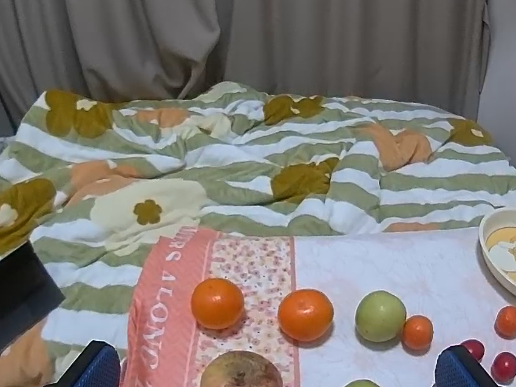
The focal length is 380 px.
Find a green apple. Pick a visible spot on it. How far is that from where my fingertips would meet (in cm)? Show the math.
Where the fingertips would meet: at (279, 336), depth ~ 13.1 cm
Green apple: at (381, 315), depth ~ 36.3 cm
Ahead = object depth - fingertip depth = 36.3 - 13.1 = 23.2 cm
Right of the fingertips ~ 10.2 cm
Down from the fingertips ~ 4.3 cm
Total distance = sqrt(ahead**2 + right**2 + down**2) = sqrt(23.2**2 + 10.2**2 + 4.3**2) = 25.7 cm
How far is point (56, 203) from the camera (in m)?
0.861
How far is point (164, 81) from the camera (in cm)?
133.7
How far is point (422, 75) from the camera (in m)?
1.457
